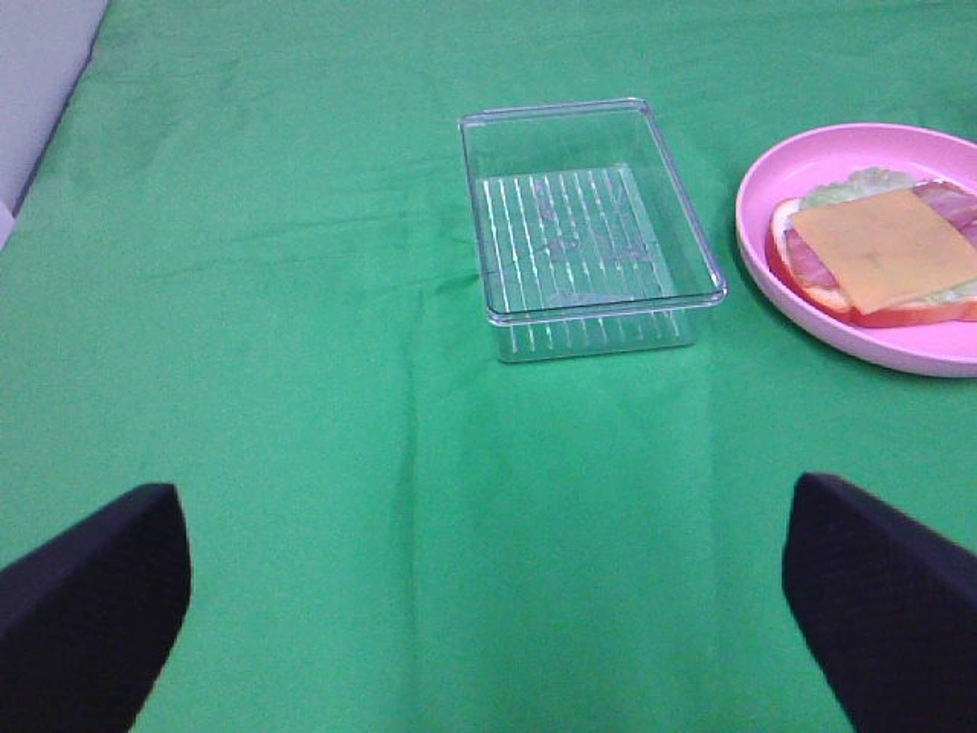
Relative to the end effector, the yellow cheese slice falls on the right.
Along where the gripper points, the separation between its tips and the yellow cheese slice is 33.7 cm.
